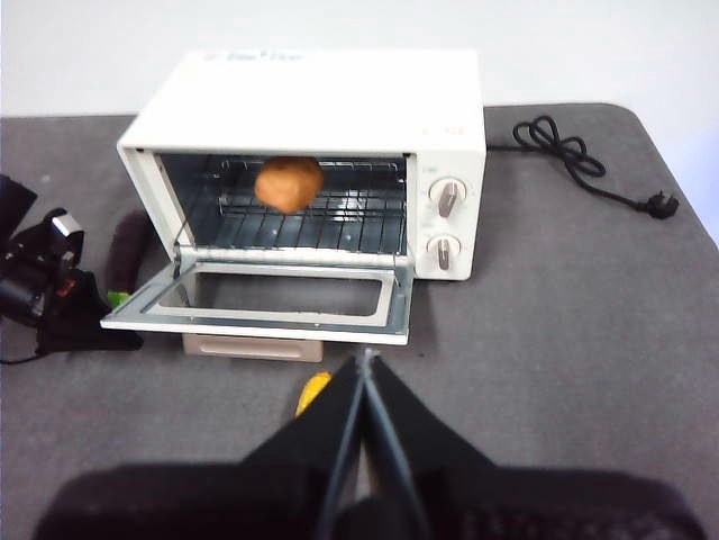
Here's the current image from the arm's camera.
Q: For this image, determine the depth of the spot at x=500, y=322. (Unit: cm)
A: 58.1 cm
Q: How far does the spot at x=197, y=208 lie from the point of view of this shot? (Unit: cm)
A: 59.2 cm
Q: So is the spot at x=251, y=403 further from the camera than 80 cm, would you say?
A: no
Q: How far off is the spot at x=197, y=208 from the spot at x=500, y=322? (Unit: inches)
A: 14.8 in
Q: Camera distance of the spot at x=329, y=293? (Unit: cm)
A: 61.9 cm
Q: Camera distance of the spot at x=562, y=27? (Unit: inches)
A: 31.9 in
